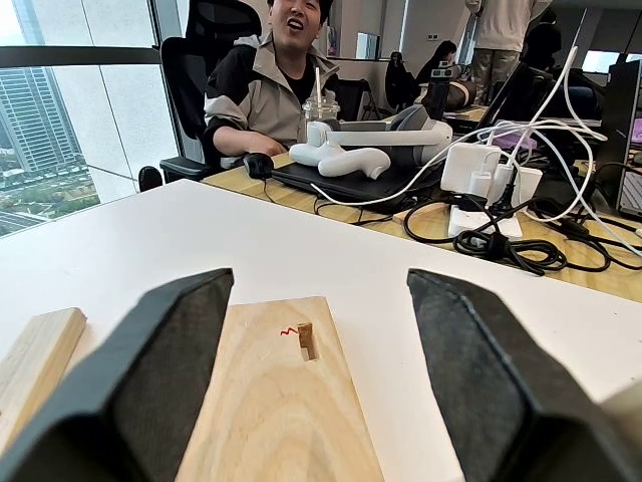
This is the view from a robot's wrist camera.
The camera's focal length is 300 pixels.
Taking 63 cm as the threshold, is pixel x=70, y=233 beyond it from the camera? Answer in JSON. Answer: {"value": false}
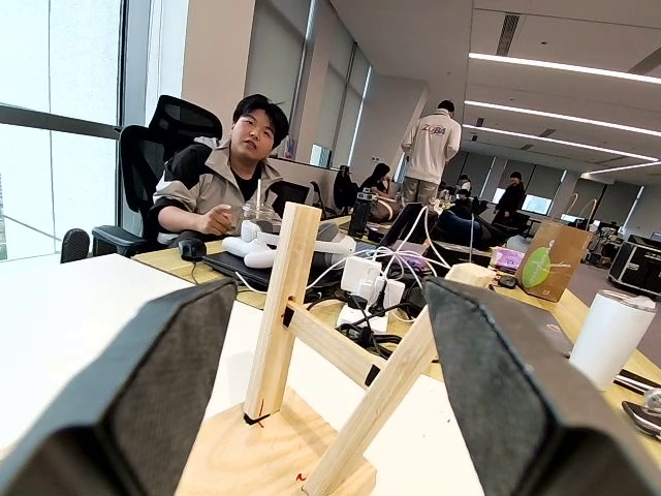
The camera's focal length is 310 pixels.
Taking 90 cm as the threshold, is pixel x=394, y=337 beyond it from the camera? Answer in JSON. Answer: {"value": false}
